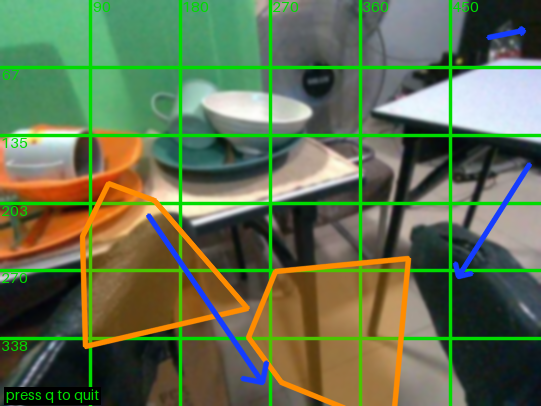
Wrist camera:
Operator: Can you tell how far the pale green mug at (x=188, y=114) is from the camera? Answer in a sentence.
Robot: It's about 45.5 cm away.
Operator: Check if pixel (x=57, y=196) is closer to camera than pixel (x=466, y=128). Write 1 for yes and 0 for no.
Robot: 1
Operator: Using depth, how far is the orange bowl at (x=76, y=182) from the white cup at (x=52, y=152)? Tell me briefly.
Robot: Just about 5.8 cm.
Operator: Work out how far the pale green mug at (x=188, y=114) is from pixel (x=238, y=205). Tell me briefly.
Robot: Roughly 16.5 cm in a straight line.
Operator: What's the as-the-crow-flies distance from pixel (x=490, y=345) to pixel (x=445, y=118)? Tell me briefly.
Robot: 61.9 cm
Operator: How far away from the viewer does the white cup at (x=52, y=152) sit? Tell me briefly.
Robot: 35.6 cm or so.
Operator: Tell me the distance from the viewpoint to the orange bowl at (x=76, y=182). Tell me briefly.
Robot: Roughly 33.0 cm from the viewpoint.
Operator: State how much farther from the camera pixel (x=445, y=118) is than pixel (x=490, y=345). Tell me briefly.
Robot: By about 53.4 cm.
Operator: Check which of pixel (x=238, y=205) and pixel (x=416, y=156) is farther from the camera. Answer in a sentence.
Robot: Pixel (x=416, y=156) is deeper.
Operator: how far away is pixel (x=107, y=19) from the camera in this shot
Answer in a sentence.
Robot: I'd estimate 49.6 cm.
